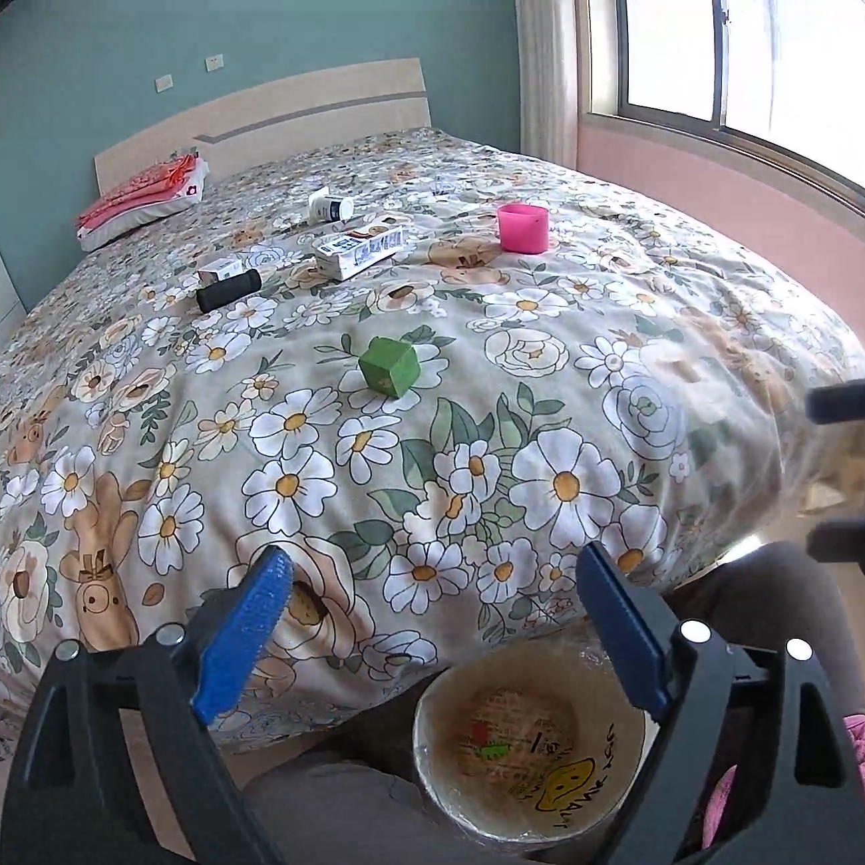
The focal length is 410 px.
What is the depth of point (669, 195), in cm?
121.9
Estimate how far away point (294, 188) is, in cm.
101.3
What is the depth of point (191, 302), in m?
0.48
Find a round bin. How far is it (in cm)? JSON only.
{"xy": [529, 744], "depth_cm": 51.9}
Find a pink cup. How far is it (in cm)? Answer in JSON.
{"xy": [522, 227], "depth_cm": 44.2}
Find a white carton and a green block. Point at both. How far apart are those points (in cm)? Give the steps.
White carton: pixel (360, 249), depth: about 47.0 cm
Green block: pixel (389, 366), depth: about 27.2 cm
Difference in the image plane: about 20.4 cm
Depth difference = 47.0 - 27.2 = 19.8 cm
Straight-line distance = sqrt(difference in the image plane^2 + depth difference^2) = sqrt(20.4^2 + 19.8^2) = 28.4 cm
